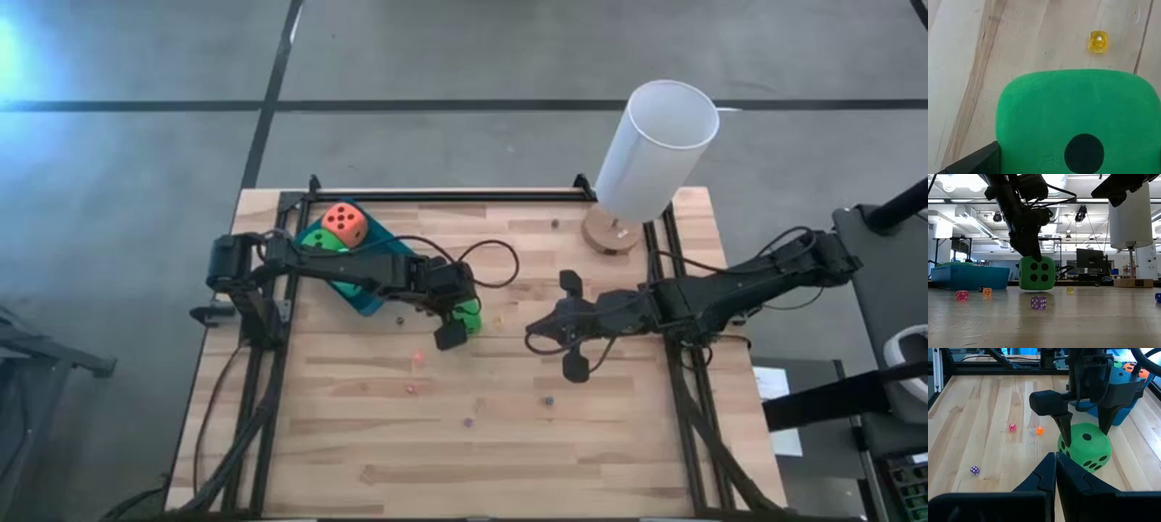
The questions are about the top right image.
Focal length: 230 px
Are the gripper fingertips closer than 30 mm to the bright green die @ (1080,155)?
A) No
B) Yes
B
